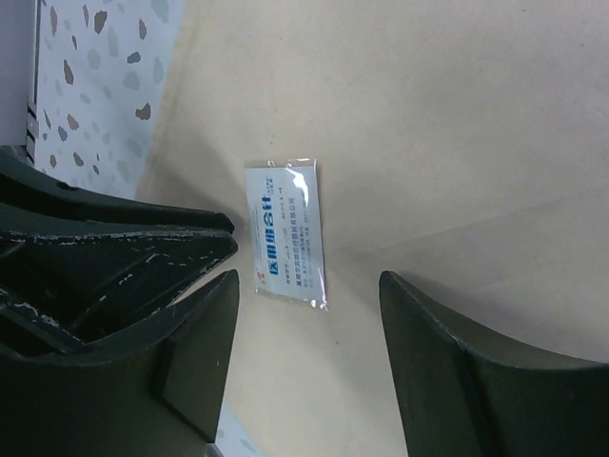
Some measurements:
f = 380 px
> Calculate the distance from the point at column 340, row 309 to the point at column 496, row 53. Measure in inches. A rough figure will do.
about 5 inches
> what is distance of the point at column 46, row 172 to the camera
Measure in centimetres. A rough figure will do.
about 37 centimetres
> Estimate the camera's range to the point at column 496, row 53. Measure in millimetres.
about 116 millimetres
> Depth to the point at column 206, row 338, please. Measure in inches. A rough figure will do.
about 4 inches
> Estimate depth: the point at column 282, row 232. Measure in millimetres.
about 189 millimetres
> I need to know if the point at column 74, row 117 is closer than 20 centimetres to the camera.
no
